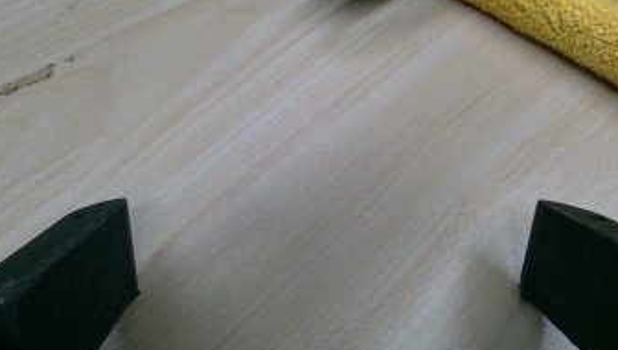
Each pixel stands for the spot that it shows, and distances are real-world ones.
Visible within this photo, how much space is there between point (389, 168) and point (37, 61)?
117 millimetres

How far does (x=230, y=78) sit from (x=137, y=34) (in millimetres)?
39

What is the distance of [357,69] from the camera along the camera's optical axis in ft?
0.43

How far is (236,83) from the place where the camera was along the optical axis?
0.13m

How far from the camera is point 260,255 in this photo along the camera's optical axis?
0.10 m

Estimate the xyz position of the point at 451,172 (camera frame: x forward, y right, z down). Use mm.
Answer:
(114, 40, -1)

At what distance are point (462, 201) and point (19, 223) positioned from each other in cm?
11.8

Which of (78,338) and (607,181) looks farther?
(607,181)

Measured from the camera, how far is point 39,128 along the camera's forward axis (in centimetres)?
11.5

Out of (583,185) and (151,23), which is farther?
(151,23)

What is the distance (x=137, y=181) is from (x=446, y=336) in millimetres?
88

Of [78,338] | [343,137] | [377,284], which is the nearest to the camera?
[78,338]

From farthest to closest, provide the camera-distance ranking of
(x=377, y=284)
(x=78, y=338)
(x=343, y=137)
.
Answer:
(x=343, y=137) → (x=377, y=284) → (x=78, y=338)

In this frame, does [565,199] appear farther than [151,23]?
No

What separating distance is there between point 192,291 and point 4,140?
0.242 feet

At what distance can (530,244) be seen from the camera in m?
0.09

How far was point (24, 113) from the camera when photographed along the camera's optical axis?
117 mm

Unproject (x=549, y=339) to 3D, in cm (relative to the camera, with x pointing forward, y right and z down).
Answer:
(9.4, 5.6, 3.8)

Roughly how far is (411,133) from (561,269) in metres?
0.06

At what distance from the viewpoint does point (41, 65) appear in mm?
127

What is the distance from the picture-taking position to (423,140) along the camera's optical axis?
119 millimetres

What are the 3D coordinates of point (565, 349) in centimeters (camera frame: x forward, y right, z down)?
(9.3, 5.9, 4.0)

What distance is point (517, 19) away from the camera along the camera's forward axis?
136 mm
